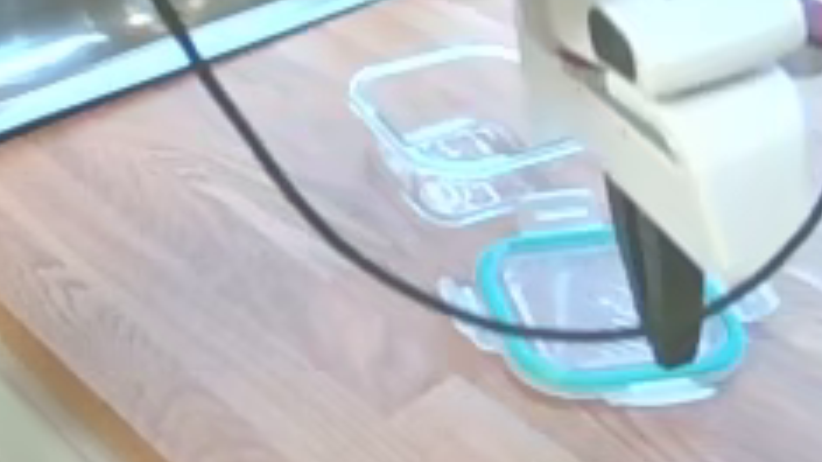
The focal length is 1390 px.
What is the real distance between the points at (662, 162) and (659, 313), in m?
0.112
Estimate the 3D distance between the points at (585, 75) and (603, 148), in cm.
3.3
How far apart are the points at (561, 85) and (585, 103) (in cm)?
2.9
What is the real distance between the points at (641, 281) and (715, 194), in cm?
14.4
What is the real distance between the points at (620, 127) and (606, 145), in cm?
2.5
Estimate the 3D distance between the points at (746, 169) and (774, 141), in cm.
1.4
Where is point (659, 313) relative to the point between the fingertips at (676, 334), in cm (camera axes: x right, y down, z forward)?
-1.4, -1.3, -2.2
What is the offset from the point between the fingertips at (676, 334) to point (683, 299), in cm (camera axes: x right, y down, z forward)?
-0.3, -1.9, -2.2
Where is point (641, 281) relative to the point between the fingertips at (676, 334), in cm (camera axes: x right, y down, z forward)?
-1.9, -2.6, -1.2
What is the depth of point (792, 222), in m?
0.501
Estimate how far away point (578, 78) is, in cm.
60.2
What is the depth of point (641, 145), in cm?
54.9
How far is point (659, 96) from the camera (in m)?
0.496
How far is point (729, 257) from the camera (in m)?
0.501
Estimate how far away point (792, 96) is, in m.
0.491
